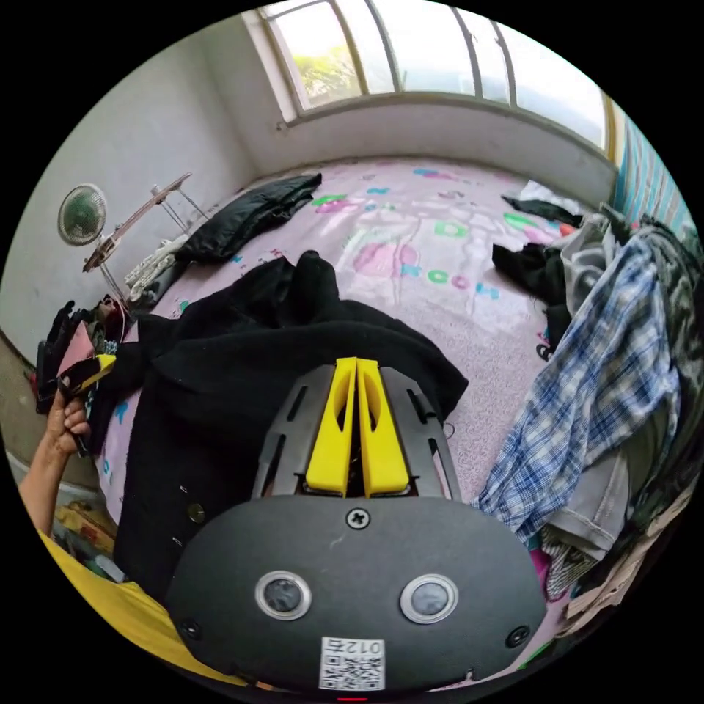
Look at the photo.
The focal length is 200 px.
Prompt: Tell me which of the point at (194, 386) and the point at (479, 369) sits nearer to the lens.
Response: The point at (194, 386).

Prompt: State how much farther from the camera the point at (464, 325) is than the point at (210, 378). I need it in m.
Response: Roughly 0.077 metres.

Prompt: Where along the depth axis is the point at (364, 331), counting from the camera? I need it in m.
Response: Roughly 0.220 metres.

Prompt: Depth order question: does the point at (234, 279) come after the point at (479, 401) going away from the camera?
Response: Yes.

